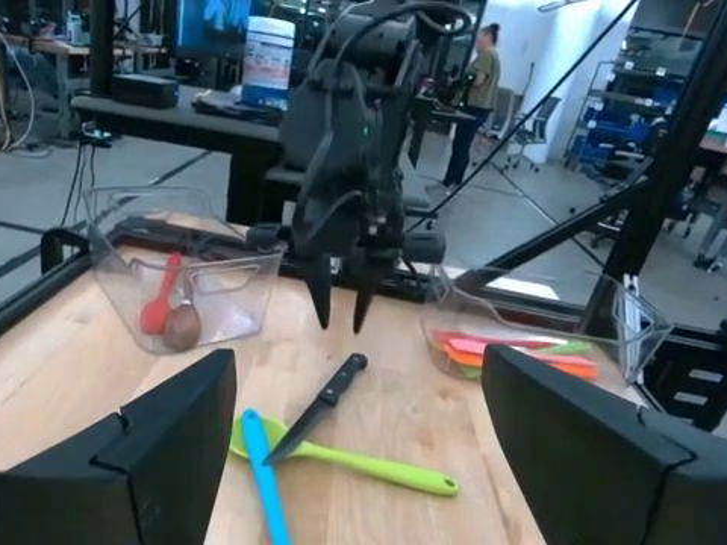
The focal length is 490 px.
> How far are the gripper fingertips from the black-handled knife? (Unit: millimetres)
approx. 368mm
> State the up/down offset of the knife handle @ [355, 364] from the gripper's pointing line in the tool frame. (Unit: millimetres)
down 215mm
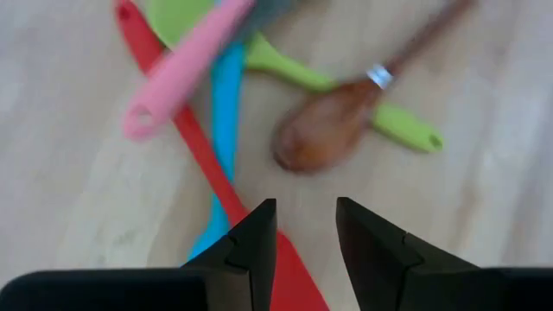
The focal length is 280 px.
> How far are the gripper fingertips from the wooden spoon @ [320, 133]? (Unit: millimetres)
approx. 58mm
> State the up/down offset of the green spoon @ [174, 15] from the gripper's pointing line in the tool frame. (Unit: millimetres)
up 77mm
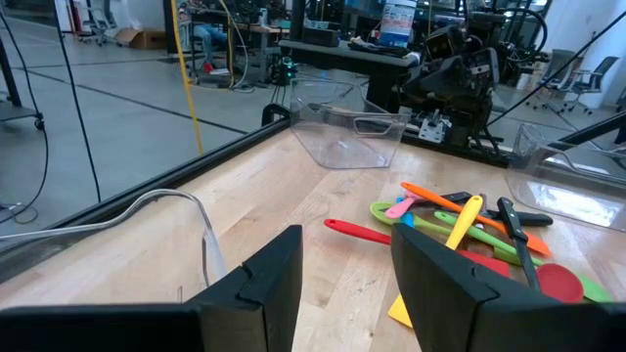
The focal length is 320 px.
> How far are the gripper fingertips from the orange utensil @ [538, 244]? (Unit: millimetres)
approx. 424mm
